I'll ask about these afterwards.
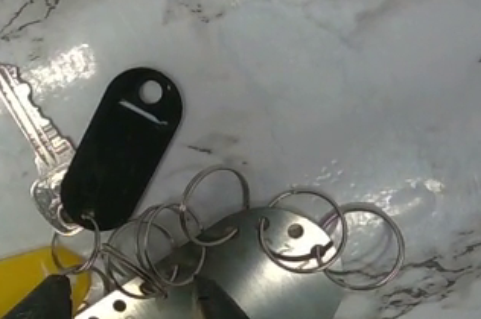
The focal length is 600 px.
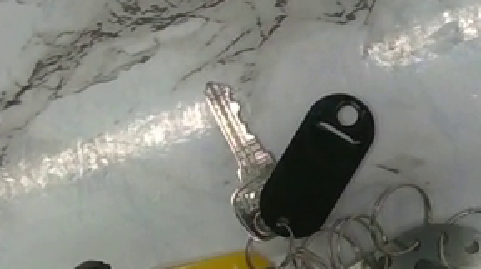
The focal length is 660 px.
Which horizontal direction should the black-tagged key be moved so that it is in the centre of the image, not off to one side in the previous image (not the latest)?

right

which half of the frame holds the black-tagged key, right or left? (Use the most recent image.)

right

